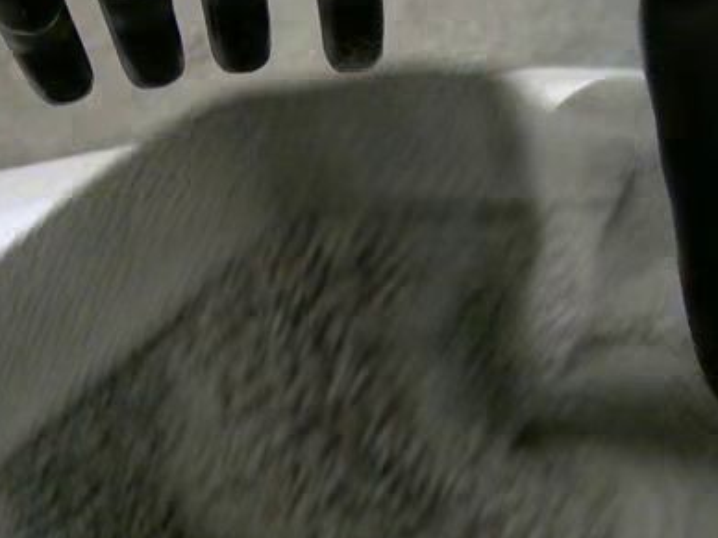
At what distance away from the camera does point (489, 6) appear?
0.849 m

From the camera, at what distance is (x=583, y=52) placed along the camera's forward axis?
965 mm

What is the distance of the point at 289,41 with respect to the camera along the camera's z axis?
0.712 m

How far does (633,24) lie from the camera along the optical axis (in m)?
1.010

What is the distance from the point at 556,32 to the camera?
924 millimetres

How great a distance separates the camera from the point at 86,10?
59.7 cm

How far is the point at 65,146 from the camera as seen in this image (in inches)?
24.20

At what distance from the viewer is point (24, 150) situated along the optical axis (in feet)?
1.958
